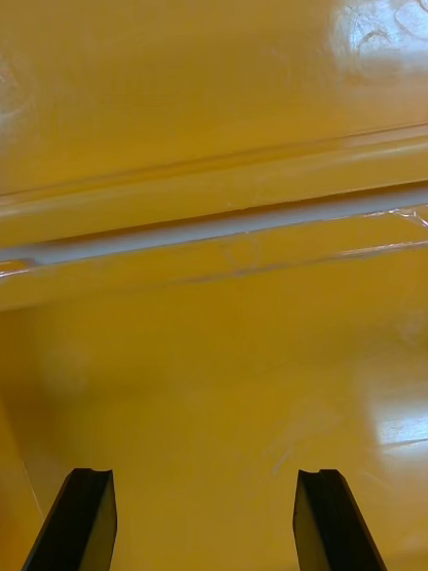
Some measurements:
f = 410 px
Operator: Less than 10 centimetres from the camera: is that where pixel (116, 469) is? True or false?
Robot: false
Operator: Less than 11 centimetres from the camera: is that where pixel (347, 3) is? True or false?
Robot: false
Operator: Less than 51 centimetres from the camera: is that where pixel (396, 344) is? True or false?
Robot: true
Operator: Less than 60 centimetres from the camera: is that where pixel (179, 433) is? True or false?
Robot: true
